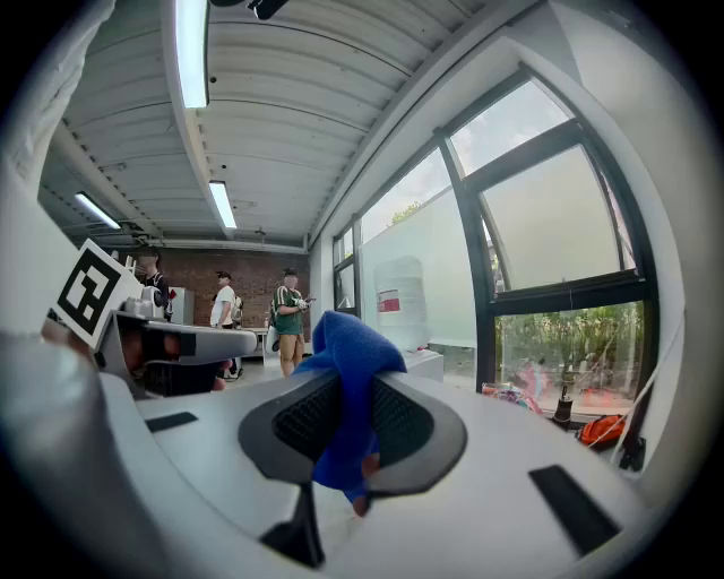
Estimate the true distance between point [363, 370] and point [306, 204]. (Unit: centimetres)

around 316.3 centimetres

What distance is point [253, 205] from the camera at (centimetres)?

around 251.4 centimetres

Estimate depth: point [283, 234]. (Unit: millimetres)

around 3721 millimetres

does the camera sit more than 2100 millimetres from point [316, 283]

yes

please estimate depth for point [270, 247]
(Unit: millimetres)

around 3592 millimetres

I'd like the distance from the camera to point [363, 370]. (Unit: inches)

around 3.6 inches

